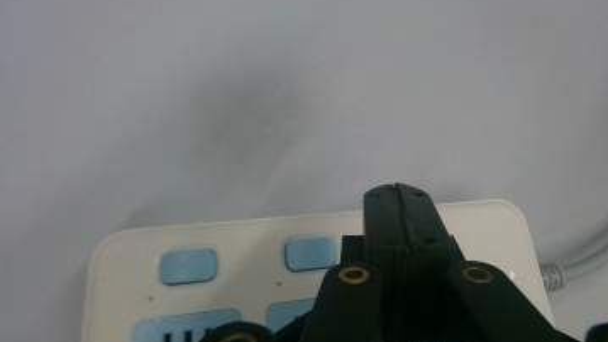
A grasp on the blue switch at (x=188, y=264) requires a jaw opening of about 0.012 meters.
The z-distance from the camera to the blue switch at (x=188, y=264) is 0.130 meters.
